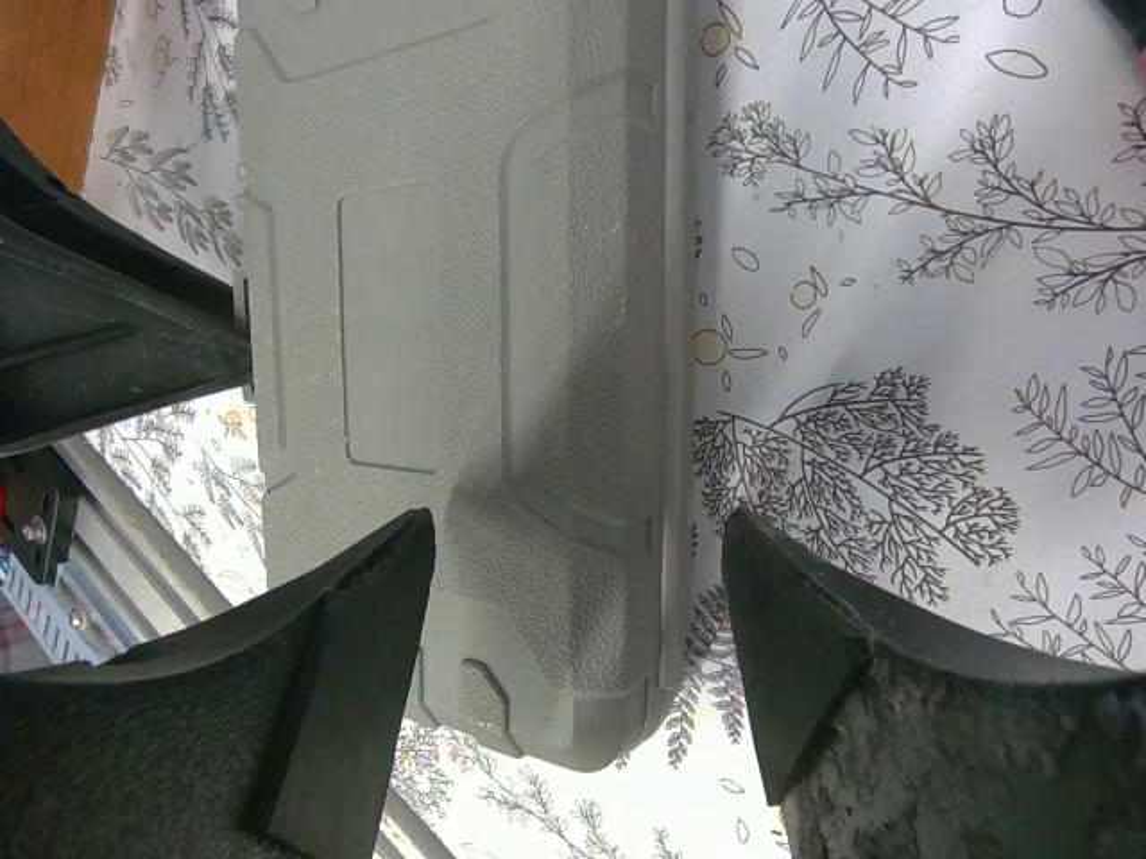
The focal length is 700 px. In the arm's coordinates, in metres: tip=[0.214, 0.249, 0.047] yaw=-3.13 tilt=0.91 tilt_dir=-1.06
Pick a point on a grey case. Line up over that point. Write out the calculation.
Grey case: pixel (468, 263)
Going straight down, the gripper lands at: (576, 525)
Offset right in the picture ≈ -0.022 m
Offset up in the picture ≈ 0.055 m
Picture right, in the arm's axes = (cos(yaw), sin(yaw)) = (cos(-3.13), sin(-3.13)) = (-1.000, -0.012)
Picture up, in the arm's axes = (-sin(yaw), cos(yaw)) = (0.012, -1.000)
Move = offset right × picture right + offset up × picture up = -0.022 × (-1.000, -0.012) + 0.055 × (0.012, -1.000) = (0.023, -0.055) m
New position = tip + move = (0.214, 0.249) + (0.023, -0.055) = (0.237, 0.194) m
Length of the move = √(0.023² + (-0.055)²) = 0.060 m
Lined up before the move (within 0.02 m)? 0.060 ≥ 0.02, so no
